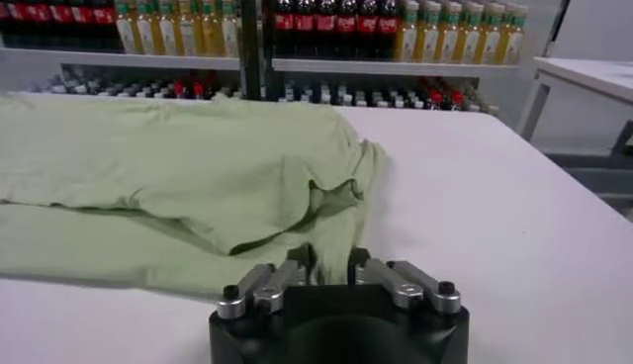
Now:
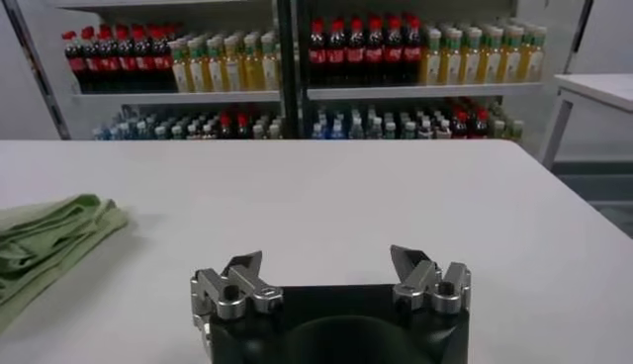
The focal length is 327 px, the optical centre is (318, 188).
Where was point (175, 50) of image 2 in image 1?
[120, 3]
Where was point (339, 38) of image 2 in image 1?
[309, 2]
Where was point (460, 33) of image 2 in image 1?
[439, 6]
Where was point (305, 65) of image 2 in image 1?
[270, 30]
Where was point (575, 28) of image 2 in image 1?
[557, 8]
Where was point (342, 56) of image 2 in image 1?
[311, 23]
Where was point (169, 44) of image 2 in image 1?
out of view
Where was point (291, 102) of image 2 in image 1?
[253, 73]
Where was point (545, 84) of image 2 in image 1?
[522, 68]
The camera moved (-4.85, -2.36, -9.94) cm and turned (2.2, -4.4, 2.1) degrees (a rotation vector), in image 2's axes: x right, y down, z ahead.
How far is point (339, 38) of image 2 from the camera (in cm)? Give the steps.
Same point in image 1: (309, 2)
Lens distortion: small
Corrected for the turn = (309, 2) rotated by (-2.2, 4.4, -2.1) degrees = (328, 18)
Parallax in y = 18 − 38 = -20 px
Pixels from centre = 18 − 188 = -170 px
Depth = (focal length × move down − pixels from centre × move ahead) / parallax = (327 × (-2.36) − (-170) × (-9.94)) / (-20) = (-771.72 − 1689.8) / (-20) = -2461.52 / (-20) = 123.1 cm
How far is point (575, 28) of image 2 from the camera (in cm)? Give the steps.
Same point in image 1: (557, 8)
Lens distortion: small
Corrected for the turn = (557, 8) rotated by (-2.2, 4.4, -2.1) degrees = (585, 4)
Parallax in y = 4 − 28 = -24 px
Pixels from centre = 4 − 188 = -184 px
Depth = (focal length × move down − pixels from centre × move ahead) / parallax = (327 × (-2.36) − (-184) × (-9.94)) / (-24) = (-771.72 − 1828.96) / (-24) = -2600.68 / (-24) = 108.4 cm
